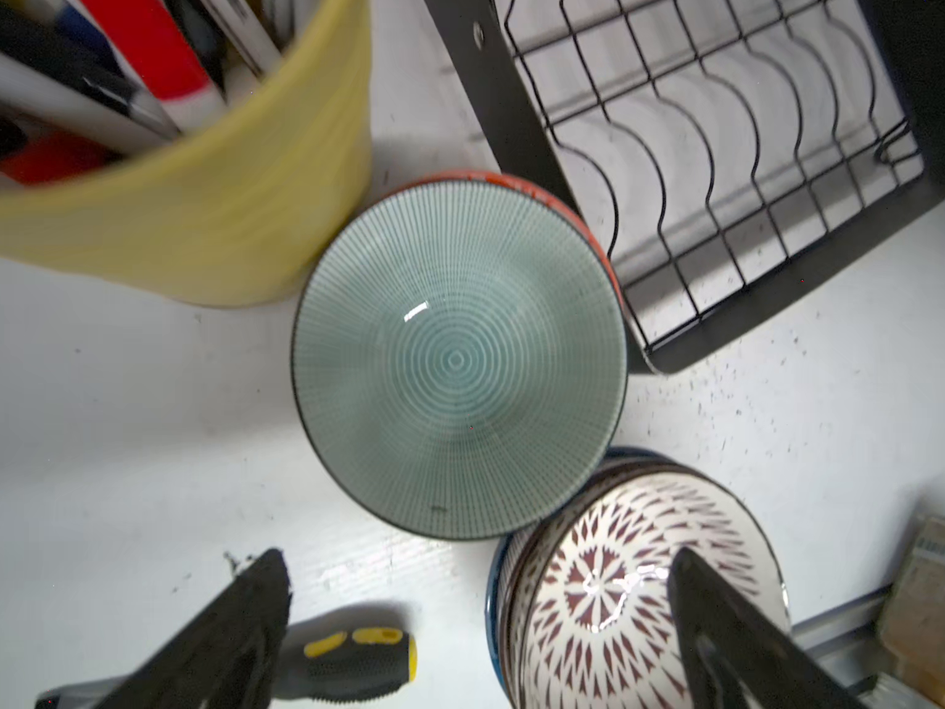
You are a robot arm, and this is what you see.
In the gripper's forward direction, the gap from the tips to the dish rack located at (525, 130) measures 131 millimetres.
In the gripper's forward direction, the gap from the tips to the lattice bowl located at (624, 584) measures 61 millimetres.
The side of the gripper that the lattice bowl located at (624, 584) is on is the right.
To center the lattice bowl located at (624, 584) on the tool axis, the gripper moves 71 millimetres to the right and 97 millimetres down.
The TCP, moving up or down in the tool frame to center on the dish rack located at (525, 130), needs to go 79 millimetres up.
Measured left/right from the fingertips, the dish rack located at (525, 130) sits 24 millimetres to the right.
